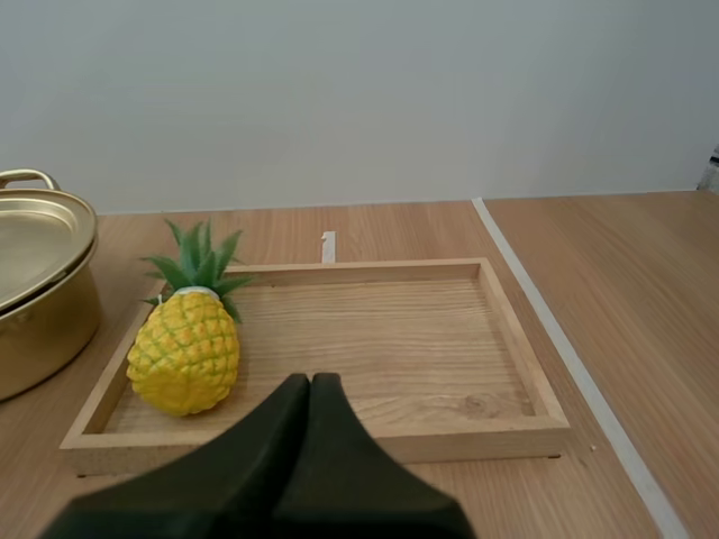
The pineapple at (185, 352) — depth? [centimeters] 21.8 cm.
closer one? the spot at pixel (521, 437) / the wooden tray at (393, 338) The spot at pixel (521, 437).
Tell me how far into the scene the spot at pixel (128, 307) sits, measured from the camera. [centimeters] 34.6 cm.
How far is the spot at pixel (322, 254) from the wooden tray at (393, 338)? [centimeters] 13.5 cm.
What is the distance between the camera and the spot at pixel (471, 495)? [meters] 0.215 m.
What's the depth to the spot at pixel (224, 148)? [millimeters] 441 mm.
